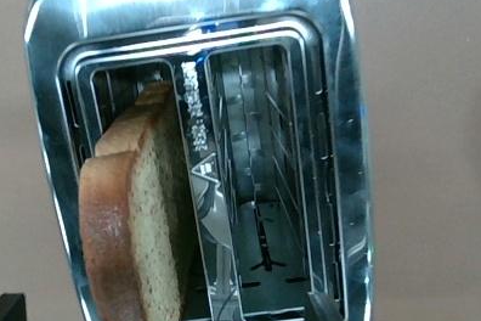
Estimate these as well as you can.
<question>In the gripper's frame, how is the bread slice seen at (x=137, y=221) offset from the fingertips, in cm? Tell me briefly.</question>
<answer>You'd move 1.4 centimetres left, 2.1 centimetres up and 2.7 centimetres forward.</answer>
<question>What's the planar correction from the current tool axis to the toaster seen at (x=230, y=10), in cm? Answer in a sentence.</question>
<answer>It's 2.4 centimetres right and 10.7 centimetres up in the gripper's frame.</answer>
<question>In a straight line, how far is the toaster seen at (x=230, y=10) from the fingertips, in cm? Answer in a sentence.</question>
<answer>The straight-line distance between the gripper tips and the toaster seen at (x=230, y=10) is 11.9 centimetres.</answer>
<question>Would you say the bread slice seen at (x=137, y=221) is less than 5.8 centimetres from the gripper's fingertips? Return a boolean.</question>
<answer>True</answer>
